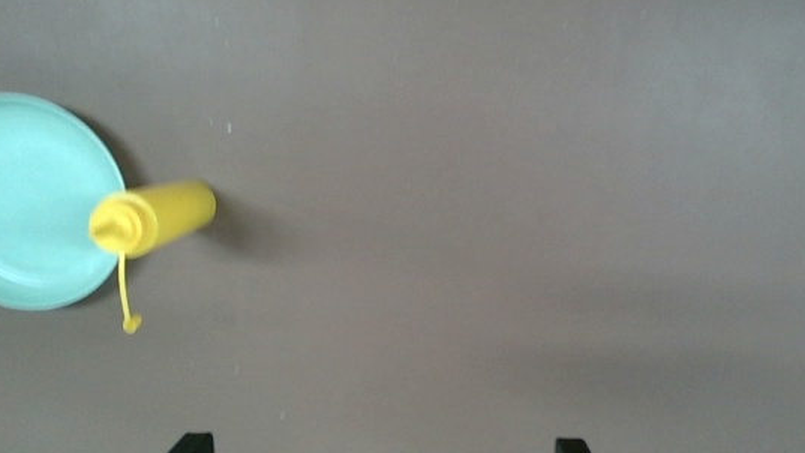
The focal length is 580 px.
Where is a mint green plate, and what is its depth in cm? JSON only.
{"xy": [29, 173], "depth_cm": 54.6}
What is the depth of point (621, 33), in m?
0.54
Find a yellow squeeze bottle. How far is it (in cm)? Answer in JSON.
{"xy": [135, 221], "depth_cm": 41.3}
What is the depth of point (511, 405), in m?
0.60
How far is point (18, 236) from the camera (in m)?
0.56
